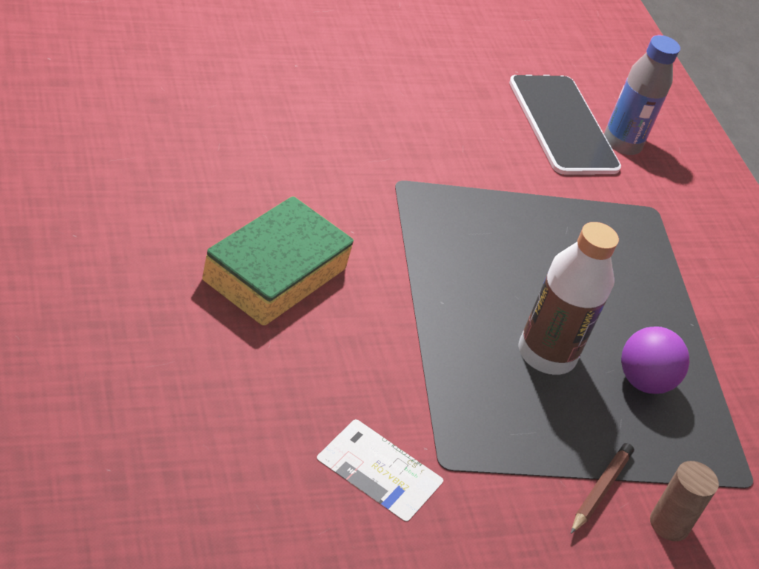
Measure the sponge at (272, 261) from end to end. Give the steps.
True size ≈ 11.6 cm
Endpoints: (223, 296), (329, 221)
Size in pixels = √((329 − 223)² + (296 − 221)²) = 130 px
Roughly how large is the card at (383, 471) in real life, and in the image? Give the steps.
True size ≈ 8.6 cm
Endpoints: (335, 437), (426, 501)
Size in pixels = √((426 − 335)² + (501 − 437)²) = 111 px
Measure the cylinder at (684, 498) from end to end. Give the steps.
True size ≈ 6.7 cm
Endpoints: (660, 536), (706, 465)
Size in pixels = √((706 − 660)² + (536 − 465)²) = 85 px
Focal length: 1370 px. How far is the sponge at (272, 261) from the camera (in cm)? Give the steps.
Distance from the camera = focal length × true size / size in pixels = 1370 × 11.6 / 130 = 122.2 cm
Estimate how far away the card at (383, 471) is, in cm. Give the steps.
Distance from the camera = focal length × true size / size in pixels = 1370 × 8.6 / 111 = 106.1 cm
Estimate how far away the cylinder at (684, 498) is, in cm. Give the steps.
Distance from the camera = focal length × true size / size in pixels = 1370 × 6.7 / 85 = 108.0 cm
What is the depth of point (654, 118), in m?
1.39
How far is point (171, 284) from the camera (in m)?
1.14
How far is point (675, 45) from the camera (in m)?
1.35
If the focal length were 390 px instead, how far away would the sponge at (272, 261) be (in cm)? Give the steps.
Distance from the camera = focal length × true size / size in pixels = 390 × 11.6 / 130 = 34.8 cm
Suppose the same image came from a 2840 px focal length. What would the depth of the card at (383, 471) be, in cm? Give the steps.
Distance from the camera = focal length × true size / size in pixels = 2840 × 8.6 / 111 = 220.0 cm
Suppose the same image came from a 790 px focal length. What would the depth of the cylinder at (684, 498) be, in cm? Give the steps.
Distance from the camera = focal length × true size / size in pixels = 790 × 6.7 / 85 = 62.3 cm
